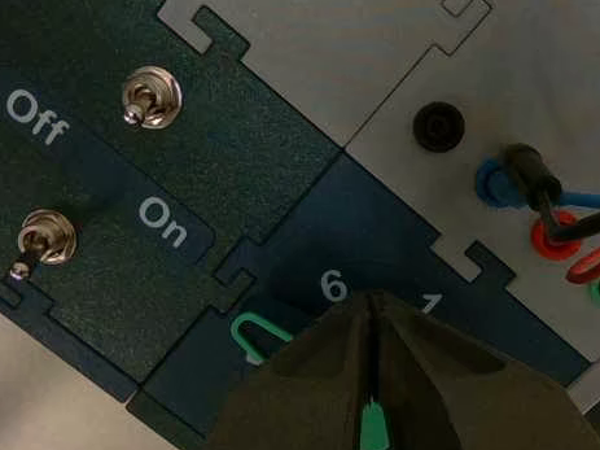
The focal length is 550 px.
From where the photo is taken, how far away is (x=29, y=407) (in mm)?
294

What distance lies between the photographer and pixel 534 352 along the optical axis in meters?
0.163

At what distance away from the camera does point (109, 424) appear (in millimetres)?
290

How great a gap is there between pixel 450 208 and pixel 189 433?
0.364 feet

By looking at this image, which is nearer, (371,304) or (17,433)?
(371,304)

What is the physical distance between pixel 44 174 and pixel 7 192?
1.4cm

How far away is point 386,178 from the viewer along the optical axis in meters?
0.155

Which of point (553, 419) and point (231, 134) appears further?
point (231, 134)

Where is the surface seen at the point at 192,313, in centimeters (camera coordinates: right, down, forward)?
(-3.2, 2.7, 17.3)

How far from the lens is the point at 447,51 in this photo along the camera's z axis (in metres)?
0.144

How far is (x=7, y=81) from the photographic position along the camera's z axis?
0.160 meters

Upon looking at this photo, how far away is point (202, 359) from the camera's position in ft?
0.578

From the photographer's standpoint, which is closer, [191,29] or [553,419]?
[553,419]

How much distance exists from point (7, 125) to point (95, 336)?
2.71 inches

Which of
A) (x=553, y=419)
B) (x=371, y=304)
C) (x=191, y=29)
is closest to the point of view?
(x=553, y=419)

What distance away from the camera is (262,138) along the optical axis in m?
0.156

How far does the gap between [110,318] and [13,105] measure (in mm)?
69

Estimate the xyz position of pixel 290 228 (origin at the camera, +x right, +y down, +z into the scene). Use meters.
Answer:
(-0.002, 0.001, 0.162)

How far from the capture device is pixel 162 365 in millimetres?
178

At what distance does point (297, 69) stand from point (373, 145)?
3.0cm

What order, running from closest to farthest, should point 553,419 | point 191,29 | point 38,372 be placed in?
point 553,419, point 191,29, point 38,372

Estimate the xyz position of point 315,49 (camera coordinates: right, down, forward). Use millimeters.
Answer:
(5, -47, 148)

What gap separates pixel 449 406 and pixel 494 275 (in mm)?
90
